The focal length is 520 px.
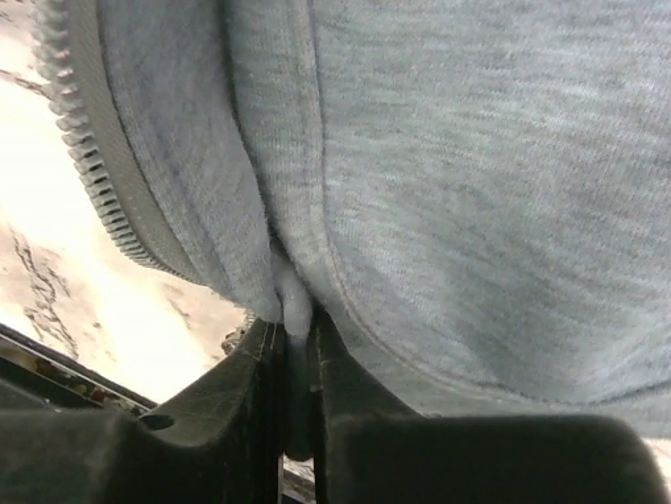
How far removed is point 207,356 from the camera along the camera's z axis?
159mm

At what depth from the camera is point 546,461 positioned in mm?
31

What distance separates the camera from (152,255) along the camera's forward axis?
0.374 ft

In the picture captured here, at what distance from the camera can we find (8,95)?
0.441 ft

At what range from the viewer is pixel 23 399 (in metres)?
0.174

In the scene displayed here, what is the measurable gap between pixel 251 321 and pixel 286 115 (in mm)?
60

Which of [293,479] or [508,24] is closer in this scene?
[508,24]

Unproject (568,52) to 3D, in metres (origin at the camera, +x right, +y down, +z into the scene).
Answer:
(0.053, -0.045, 0.118)

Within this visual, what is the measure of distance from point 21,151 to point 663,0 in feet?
0.529

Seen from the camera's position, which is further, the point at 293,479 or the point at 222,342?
the point at 293,479

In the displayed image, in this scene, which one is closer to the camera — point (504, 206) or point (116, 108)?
point (116, 108)

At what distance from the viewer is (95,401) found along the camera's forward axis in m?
0.174

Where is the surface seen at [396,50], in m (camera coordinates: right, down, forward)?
(0.014, -0.047, 0.121)

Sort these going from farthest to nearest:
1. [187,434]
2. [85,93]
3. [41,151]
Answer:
[41,151] > [85,93] > [187,434]

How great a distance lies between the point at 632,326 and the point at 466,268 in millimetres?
45

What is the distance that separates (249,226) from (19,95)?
7.2cm

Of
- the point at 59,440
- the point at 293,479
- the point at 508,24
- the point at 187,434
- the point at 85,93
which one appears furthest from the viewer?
the point at 293,479

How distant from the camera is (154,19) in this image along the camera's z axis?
98 millimetres

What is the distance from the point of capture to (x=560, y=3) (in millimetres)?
113

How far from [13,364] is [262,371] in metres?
0.122

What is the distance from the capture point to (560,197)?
0.128 m

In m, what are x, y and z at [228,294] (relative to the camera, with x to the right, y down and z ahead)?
(-0.026, 0.011, 0.126)

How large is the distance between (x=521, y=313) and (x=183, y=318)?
0.317 ft
